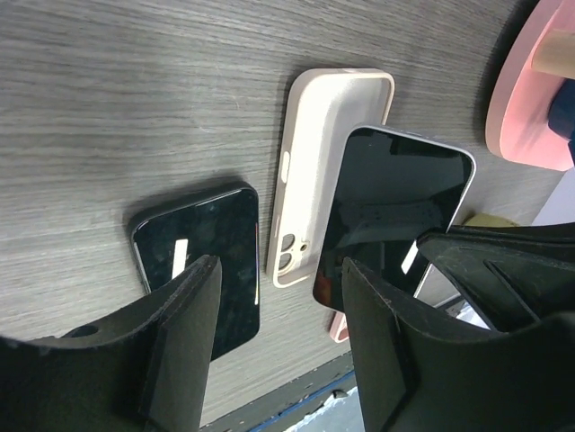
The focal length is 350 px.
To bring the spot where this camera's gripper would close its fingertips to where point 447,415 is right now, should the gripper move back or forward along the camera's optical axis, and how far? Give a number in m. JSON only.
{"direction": "back", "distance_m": 0.090}

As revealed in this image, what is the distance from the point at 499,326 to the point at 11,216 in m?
0.25

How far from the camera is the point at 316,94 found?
0.642 feet

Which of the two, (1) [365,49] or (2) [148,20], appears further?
(1) [365,49]

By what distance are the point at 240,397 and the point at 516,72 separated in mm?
368

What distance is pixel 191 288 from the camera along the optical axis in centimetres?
10.1

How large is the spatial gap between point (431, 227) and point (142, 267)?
0.528ft

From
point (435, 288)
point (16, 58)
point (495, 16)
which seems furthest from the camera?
point (435, 288)

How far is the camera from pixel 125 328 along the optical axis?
0.231 feet

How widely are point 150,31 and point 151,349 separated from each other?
0.396 ft

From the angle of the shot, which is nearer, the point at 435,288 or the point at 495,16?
the point at 495,16

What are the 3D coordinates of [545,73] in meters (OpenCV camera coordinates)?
(0.219, -0.123, 0.296)

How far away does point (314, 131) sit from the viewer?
0.688 feet

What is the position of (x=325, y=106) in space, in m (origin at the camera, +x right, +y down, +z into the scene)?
(0.022, -0.065, 0.206)

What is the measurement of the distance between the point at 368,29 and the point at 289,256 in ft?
0.52

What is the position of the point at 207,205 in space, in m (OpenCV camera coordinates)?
(-0.042, -0.006, 0.182)

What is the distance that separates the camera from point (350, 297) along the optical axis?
0.407 ft

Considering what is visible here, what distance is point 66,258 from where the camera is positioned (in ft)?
0.53

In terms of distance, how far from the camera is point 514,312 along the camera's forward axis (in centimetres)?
20.0

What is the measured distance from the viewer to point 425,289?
49.7 cm

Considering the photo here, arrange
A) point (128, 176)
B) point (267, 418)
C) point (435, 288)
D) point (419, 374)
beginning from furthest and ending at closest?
point (435, 288) → point (267, 418) → point (128, 176) → point (419, 374)

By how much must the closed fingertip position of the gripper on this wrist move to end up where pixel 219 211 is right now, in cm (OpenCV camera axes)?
(-3.3, -2.1, 4.0)

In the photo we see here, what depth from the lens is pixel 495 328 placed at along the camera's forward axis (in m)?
0.20

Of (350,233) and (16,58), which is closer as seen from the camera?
(16,58)

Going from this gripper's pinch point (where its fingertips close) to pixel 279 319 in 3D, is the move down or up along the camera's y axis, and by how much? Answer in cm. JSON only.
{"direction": "down", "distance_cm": 7.0}

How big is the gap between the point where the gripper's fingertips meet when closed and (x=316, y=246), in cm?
13.0

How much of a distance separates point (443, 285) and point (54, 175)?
53.3cm
